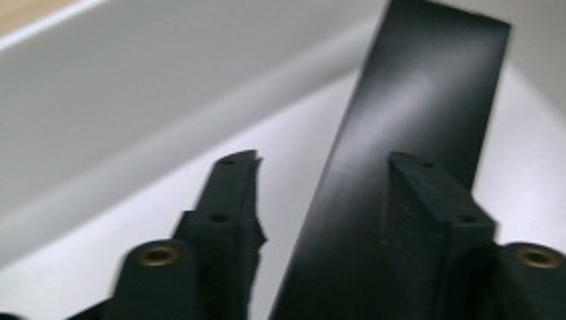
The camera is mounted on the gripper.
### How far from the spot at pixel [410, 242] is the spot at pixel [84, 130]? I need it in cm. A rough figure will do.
~15 cm

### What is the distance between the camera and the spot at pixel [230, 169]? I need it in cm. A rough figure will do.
~10 cm

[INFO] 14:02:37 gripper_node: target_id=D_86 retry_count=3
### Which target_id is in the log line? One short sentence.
The target_id is D_86.

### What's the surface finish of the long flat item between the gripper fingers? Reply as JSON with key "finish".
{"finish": "smooth, slightly glossy"}

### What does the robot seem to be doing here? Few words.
Picking up a flat black object

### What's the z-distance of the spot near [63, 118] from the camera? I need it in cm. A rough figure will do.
~18 cm

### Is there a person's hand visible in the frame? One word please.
No

